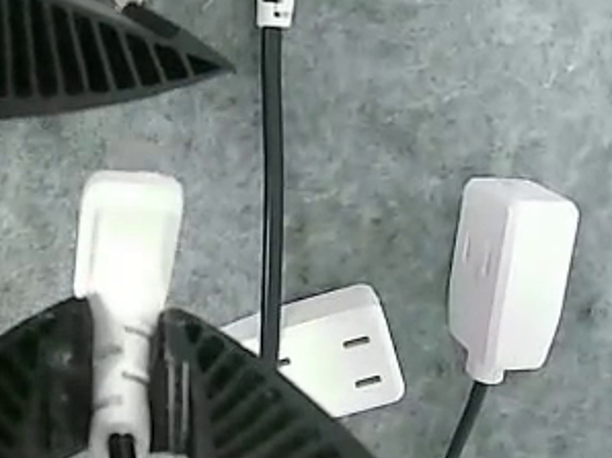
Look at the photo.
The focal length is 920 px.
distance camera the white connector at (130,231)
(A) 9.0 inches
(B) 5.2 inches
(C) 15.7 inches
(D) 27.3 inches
B
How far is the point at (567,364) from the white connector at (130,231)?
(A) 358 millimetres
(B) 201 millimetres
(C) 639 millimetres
B
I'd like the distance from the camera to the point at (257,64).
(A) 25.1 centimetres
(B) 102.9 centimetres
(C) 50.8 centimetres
A
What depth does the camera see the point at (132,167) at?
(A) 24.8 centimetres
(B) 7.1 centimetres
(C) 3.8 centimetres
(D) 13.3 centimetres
A
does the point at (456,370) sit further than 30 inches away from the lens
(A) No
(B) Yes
A
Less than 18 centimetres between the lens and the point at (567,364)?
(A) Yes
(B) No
B
